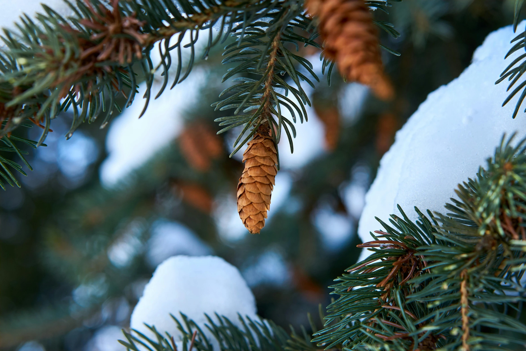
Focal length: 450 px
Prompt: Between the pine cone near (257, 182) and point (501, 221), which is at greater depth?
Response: pine cone near (257, 182)

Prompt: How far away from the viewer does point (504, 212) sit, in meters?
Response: 0.250

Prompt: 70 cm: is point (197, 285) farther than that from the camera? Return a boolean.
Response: False

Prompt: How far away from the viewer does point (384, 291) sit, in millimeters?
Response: 304

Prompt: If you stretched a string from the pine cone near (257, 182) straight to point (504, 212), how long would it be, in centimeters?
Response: 14.8

